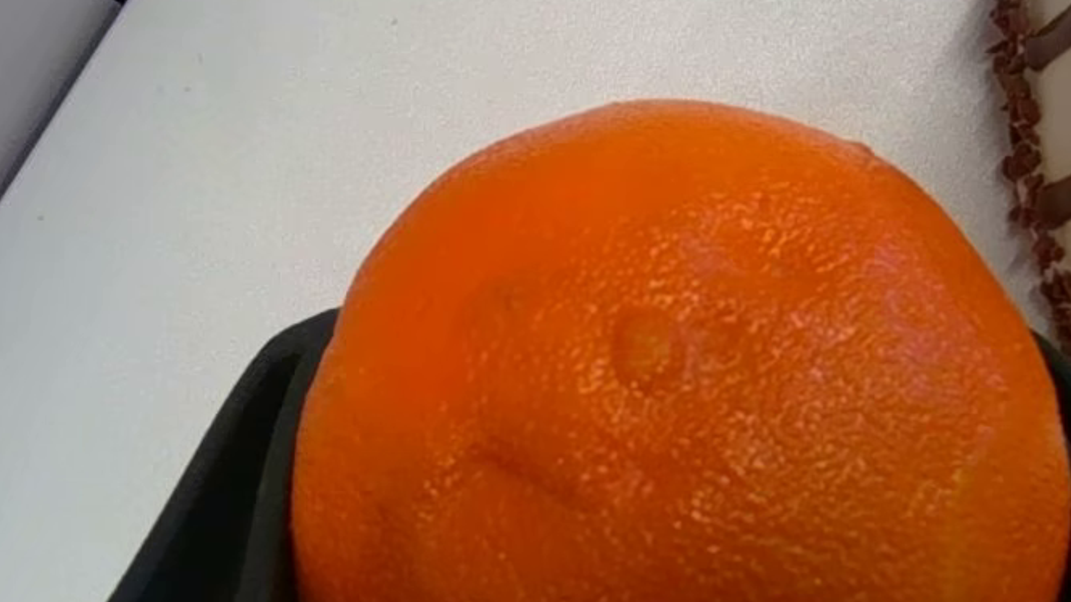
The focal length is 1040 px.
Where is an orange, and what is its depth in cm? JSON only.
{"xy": [683, 490], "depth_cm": 7.1}
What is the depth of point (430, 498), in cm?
7.8
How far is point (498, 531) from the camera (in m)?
0.075
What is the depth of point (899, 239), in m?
0.082
